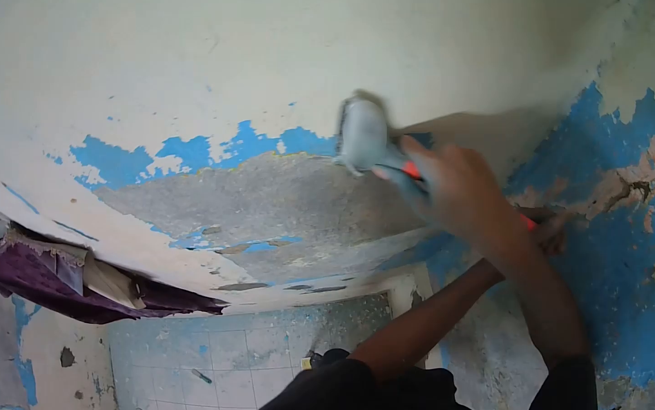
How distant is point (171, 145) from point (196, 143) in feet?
0.083

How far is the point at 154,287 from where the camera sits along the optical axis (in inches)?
29.14

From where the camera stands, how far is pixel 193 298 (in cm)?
95.8

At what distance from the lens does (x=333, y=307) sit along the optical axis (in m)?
1.898

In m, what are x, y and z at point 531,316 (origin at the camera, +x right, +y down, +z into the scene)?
(0.248, 0.131, 0.251)

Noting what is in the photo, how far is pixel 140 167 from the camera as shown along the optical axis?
0.804 feet

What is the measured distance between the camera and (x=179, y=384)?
1.612m

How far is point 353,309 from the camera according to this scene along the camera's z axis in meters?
1.855

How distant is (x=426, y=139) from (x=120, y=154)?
322 millimetres

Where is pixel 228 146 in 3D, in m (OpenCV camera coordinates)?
(-0.093, -0.055, 0.249)

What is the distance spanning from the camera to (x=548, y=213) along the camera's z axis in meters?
0.271

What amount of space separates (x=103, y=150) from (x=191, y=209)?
16.2 centimetres

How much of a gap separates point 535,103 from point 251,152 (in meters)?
0.328

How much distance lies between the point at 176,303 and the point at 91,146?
913mm

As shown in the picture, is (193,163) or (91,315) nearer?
(193,163)

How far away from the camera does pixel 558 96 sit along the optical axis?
0.750ft

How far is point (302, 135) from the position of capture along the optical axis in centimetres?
25.6

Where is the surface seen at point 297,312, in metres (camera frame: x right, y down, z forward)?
(-0.207, 0.766, 1.879)

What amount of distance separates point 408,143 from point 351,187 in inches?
5.20
